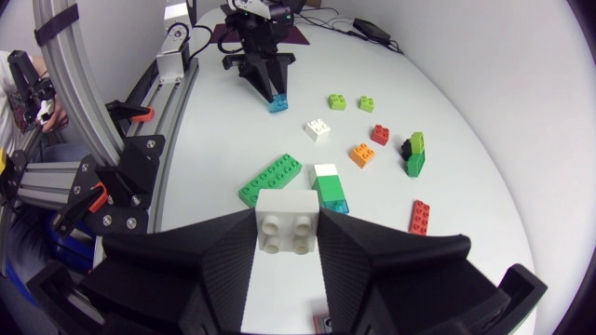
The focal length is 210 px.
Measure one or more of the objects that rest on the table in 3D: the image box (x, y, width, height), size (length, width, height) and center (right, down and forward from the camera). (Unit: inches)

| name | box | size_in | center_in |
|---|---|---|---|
| orange lego brick | [349, 143, 25, 25] | [1.3, 1.3, 0.9] | [4.3, -0.7, 13.8] |

